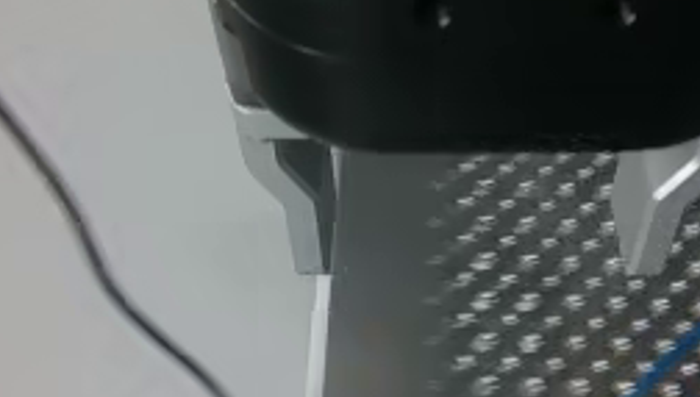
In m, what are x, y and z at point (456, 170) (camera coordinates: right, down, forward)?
(0.053, -0.014, 0.418)

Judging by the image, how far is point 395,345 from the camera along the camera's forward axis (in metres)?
0.373

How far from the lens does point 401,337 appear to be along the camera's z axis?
37.5 cm

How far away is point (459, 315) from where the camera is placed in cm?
38.1

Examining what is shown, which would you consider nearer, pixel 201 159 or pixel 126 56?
pixel 201 159

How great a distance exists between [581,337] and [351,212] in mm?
123

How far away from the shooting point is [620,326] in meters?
0.377

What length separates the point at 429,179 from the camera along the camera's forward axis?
416 mm

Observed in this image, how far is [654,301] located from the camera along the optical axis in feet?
1.259

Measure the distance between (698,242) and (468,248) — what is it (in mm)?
112

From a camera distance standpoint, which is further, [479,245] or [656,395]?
[479,245]

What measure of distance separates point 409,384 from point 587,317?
88 millimetres

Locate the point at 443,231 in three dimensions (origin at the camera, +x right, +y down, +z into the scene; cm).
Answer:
(4.5, 1.6, 40.1)

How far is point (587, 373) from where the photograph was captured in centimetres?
36.6

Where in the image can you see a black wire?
(68, 201)

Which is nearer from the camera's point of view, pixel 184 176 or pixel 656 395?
pixel 656 395

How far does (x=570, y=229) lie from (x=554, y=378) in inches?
3.04

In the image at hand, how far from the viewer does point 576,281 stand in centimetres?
38.7
